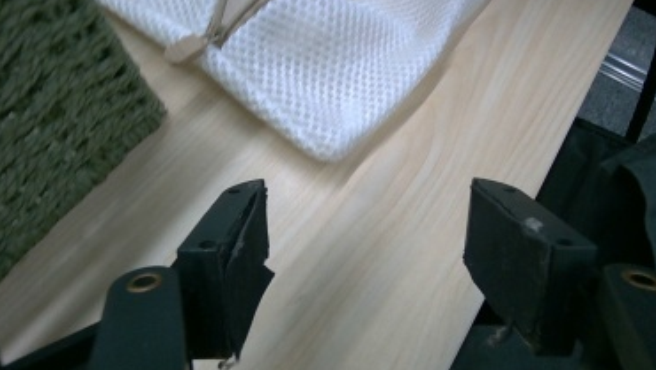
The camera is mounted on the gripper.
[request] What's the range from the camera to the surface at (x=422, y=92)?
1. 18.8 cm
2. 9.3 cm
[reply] 1.
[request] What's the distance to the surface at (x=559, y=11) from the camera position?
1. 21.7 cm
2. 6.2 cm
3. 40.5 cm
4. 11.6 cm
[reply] 1.
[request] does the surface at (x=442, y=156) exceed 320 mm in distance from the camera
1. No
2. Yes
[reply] 1.
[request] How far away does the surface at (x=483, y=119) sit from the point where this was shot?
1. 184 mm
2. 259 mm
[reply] 1.
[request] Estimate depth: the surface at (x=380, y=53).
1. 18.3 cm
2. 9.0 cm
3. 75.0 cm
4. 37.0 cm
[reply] 1.
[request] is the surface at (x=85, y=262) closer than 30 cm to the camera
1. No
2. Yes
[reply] 2.
